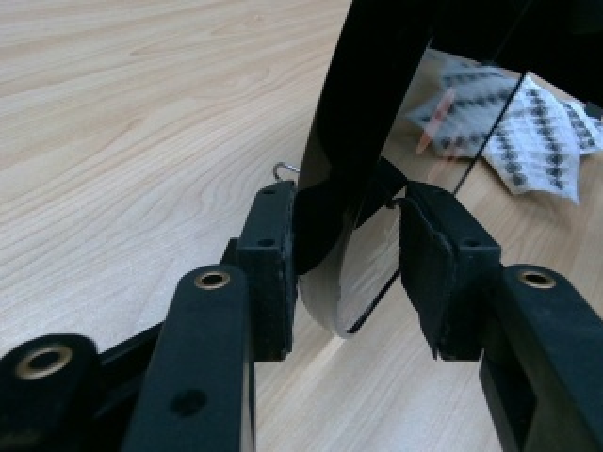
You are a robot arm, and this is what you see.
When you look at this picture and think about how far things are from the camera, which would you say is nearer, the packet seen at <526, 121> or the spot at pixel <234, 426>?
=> spot at pixel <234, 426>
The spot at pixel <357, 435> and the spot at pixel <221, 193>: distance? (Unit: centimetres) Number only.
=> 14.6
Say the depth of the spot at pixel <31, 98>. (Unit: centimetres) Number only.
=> 25.4
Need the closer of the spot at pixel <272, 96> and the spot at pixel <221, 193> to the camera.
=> spot at pixel <221, 193>
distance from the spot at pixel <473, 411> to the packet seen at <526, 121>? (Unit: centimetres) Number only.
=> 24.8
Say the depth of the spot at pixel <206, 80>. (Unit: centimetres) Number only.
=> 30.6
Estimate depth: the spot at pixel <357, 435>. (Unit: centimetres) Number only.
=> 17.3
